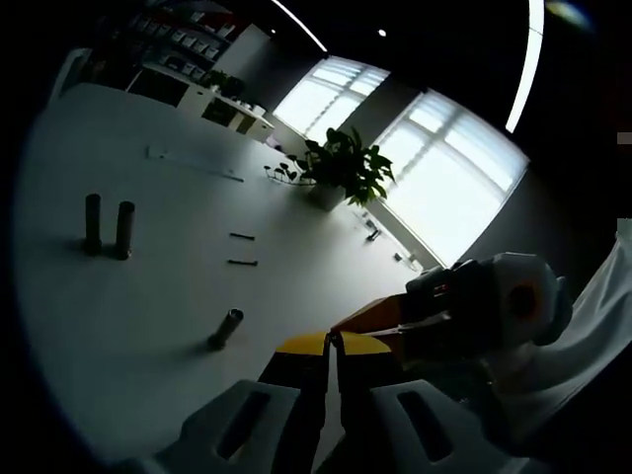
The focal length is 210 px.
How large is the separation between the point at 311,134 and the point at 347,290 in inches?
130.34

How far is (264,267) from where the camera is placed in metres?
0.34

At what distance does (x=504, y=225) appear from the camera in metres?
1.77

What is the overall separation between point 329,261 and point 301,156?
10.091 feet

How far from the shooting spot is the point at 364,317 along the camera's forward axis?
0.12 meters

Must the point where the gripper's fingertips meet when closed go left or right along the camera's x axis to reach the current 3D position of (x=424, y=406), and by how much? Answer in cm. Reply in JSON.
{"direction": "right", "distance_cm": 2.6}

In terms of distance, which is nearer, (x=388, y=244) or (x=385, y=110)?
(x=388, y=244)

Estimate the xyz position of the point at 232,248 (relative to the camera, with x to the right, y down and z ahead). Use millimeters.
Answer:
(-156, 11, 313)

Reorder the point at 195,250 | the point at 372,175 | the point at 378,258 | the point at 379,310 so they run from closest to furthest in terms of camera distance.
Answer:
the point at 379,310 → the point at 195,250 → the point at 372,175 → the point at 378,258

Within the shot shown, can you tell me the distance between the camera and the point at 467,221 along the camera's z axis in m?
2.02

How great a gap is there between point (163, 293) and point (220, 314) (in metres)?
0.07

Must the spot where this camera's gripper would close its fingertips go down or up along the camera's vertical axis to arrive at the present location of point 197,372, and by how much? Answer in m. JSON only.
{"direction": "down", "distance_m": 0.064}

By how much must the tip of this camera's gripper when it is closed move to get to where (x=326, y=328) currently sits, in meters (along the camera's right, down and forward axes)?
(-0.008, 0.084, 0.208)

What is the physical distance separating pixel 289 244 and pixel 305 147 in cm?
314.9

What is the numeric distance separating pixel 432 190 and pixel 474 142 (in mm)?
899

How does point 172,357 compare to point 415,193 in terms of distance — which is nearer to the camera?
point 172,357

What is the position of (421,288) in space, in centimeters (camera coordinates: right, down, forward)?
(6.5, 3.3, 13.5)

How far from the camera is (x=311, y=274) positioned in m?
0.43

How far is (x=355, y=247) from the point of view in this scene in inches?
30.99

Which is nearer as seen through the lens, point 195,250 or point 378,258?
point 195,250

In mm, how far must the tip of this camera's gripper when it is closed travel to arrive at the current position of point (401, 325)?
48

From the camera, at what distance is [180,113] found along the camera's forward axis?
0.60 metres

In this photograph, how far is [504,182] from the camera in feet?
5.80

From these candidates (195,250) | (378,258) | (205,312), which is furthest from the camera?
(378,258)

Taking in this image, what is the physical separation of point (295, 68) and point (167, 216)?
16.498ft

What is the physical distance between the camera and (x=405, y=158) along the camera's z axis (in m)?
2.39

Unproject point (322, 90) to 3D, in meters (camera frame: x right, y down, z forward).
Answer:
(-0.128, -2.780, 3.129)
